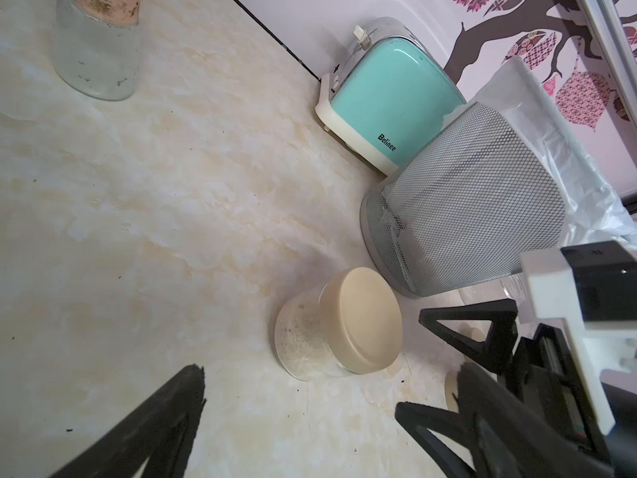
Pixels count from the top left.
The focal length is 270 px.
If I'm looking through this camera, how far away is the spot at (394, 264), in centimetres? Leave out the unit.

43.0

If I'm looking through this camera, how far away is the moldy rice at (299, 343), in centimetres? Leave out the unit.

24.0

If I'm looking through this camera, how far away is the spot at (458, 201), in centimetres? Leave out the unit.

35.0

